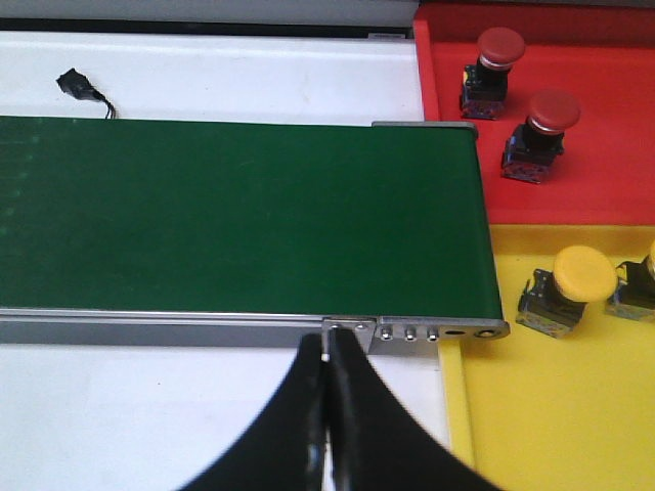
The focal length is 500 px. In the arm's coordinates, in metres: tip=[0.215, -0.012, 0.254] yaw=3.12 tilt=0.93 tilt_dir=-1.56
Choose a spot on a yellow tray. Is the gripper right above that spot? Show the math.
Yellow tray: pixel (549, 413)
Going straight down, the gripper lands at: (350, 489)
Error right in the picture ≈ 0.134 m
Error up in the picture ≈ 0.043 m
Picture right, in the arm's axes = (cos(yaw), sin(yaw)) = (cos(3.12), sin(3.12)) = (-1.000, 0.022)
Picture up, in the arm's axes = (-sin(yaw), cos(yaw)) = (-0.022, -1.000)
Move = error right × picture right + error up × picture up = 0.134 × (-1.000, 0.022) + 0.043 × (-0.022, -1.000) = (-0.135, -0.040) m
Target = tip + move = (0.215, -0.012) + (-0.135, -0.040) = (0.080, -0.052) m
Length of the move = √((-0.135)² + (-0.040)²) = 0.141 m
Lined up (within 0.02 m)? 0.141 ≥ 0.02, so no
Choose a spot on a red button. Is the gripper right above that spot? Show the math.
Red button: pixel (501, 45)
Going straight down, the gripper lands at: (350, 489)
Error right in the picture ≈ 0.136 m
Error up in the picture ≈ 0.307 m
Picture right, in the arm's axes = (cos(yaw), sin(yaw)) = (cos(3.12), sin(3.12)) = (-1.000, 0.022)
Picture up, in the arm's axes = (-sin(yaw), cos(yaw)) = (-0.022, -1.000)
Move = error right × picture right + error up × picture up = 0.136 × (-1.000, 0.022) + 0.307 × (-0.022, -1.000) = (-0.143, -0.304) m
Target = tip + move = (0.215, -0.012) + (-0.143, -0.304) = (0.072, -0.316) m
Length of the move = √((-0.143)² + (-0.304)²) = 0.336 m
Lined up (within 0.02 m)? 0.336 ≥ 0.02, so no
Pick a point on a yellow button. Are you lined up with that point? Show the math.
Yellow button: pixel (585, 276)
Going straight down, the gripper lands at: (350, 489)
Error right in the picture ≈ 0.149 m
Error up in the picture ≈ 0.104 m
Picture right, in the arm's axes = (cos(yaw), sin(yaw)) = (cos(3.12), sin(3.12)) = (-1.000, 0.022)
Picture up, in the arm's axes = (-sin(yaw), cos(yaw)) = (-0.022, -1.000)
Move = error right × picture right + error up × picture up = 0.149 × (-1.000, 0.022) + 0.104 × (-0.022, -1.000) = (-0.151, -0.101) m
Target = tip + move = (0.215, -0.012) + (-0.151, -0.101) = (0.064, -0.113) m
Length of the move = √((-0.151)² + (-0.101)²) = 0.182 m
Lined up (within 0.02 m)? 0.182 ≥ 0.02, so no
